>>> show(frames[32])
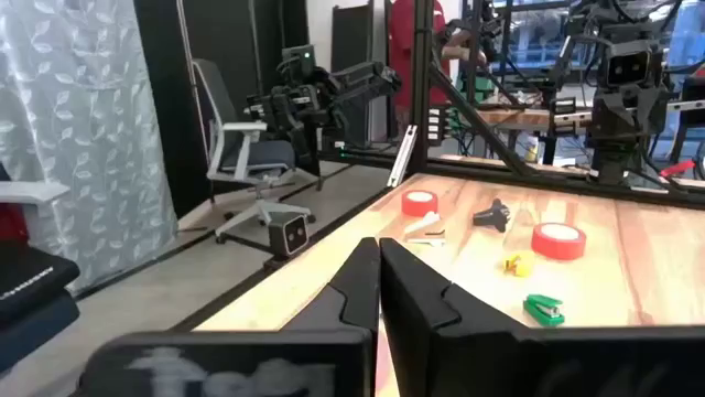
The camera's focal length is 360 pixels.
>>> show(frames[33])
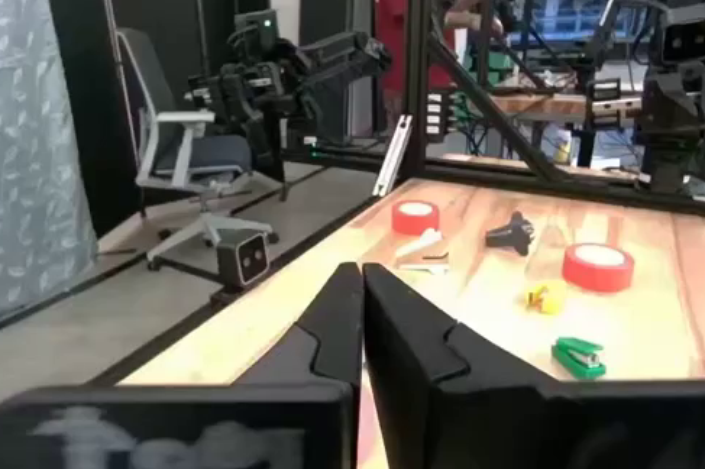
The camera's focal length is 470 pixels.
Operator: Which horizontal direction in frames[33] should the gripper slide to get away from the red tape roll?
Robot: left
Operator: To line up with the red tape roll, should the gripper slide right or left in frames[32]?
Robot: right
